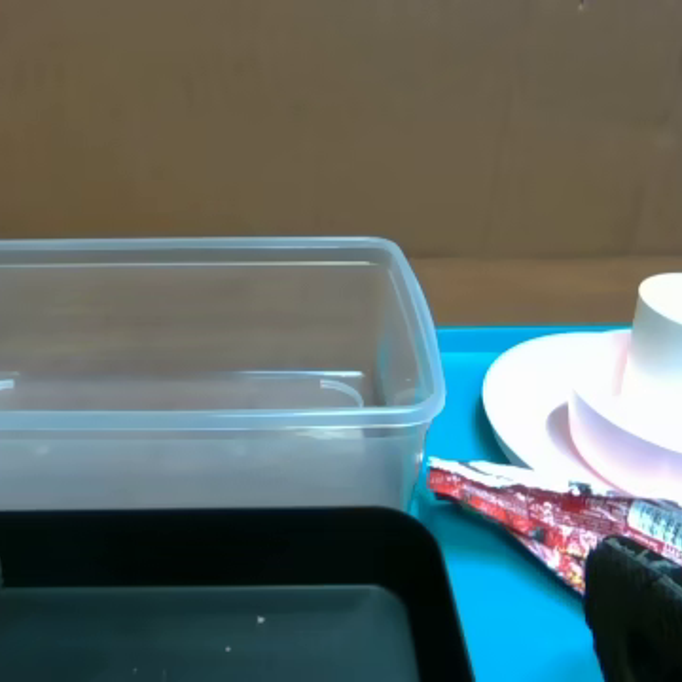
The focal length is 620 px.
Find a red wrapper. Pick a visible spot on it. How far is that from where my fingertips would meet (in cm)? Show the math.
Where the fingertips would meet: pixel (289, 561), depth ≈ 9.5 cm
Red wrapper: pixel (556, 514), depth ≈ 28.1 cm
Ahead = object depth − fingertip depth = 28.1 − 9.5 = 18.6 cm
Right of the fingertips ≈ 12.0 cm
Down from the fingertips ≈ 4.5 cm
Straight-line distance = √(ahead² + right² + down²) = √(18.6² + 12.0² + 4.5²) = 22.6 cm
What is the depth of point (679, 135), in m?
0.545
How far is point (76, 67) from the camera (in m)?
0.538
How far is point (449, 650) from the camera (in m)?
0.222
